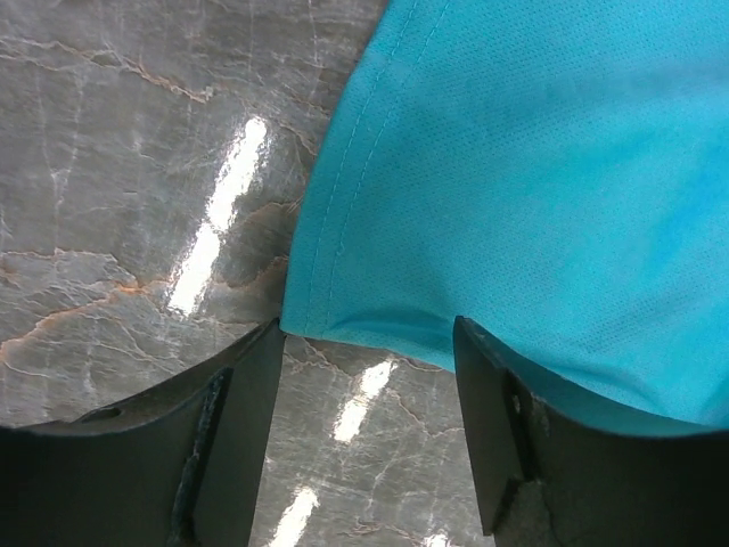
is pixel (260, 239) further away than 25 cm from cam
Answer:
No
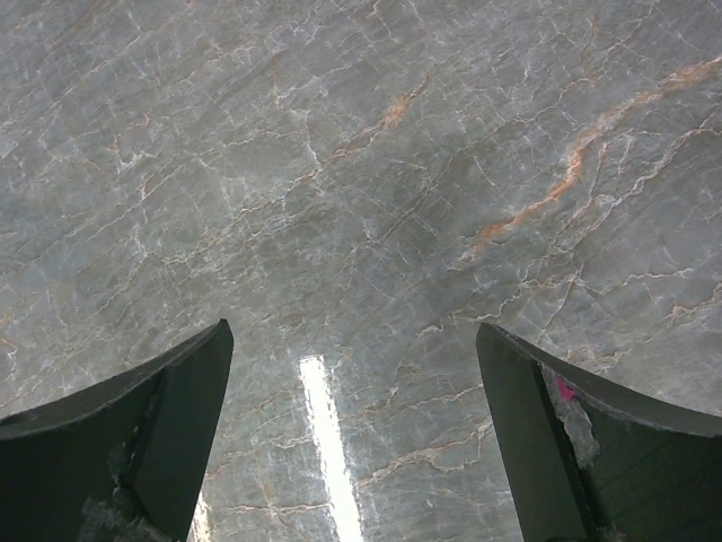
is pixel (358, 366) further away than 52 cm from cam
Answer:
No
